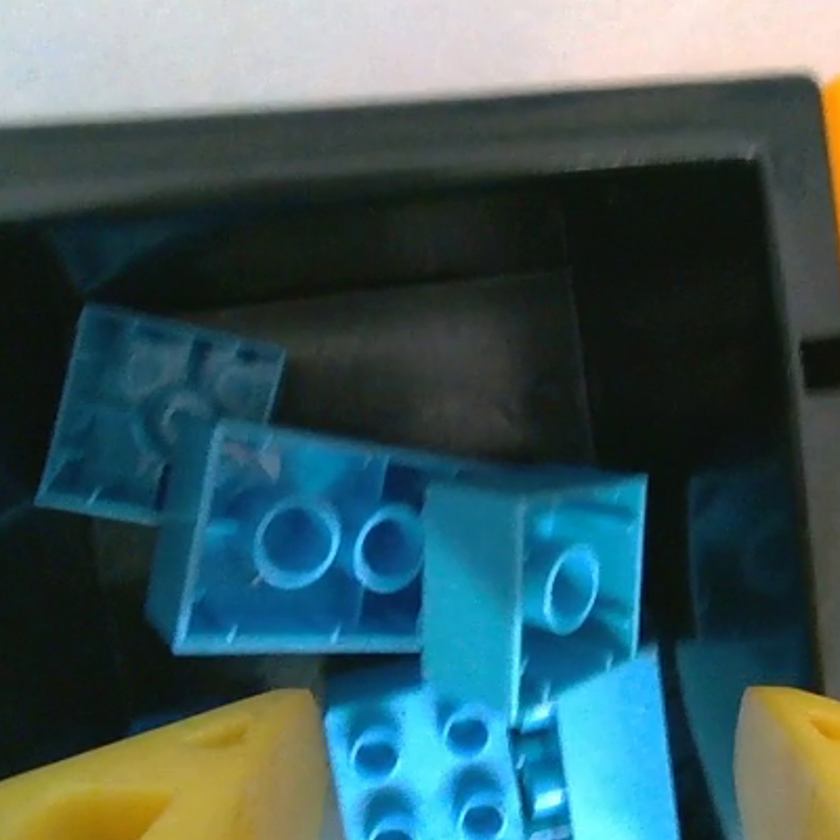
**Question:** If the frame were rotated by two half-turns, where would the small blue square plastic brick at column 423, row 771 sit relative to the square blue lego at column 143, row 374, left or right?
**Answer:** right

**Question:** When passing the small blue square plastic brick at column 423, row 771 over to the square blue lego at column 143, row 374, does the object travel rightward in the photo?
**Answer:** no

**Question:** Is the strip of image to the left of the black plastic bin at column 563, row 278 wider than the strip to its right?
**Answer:** yes

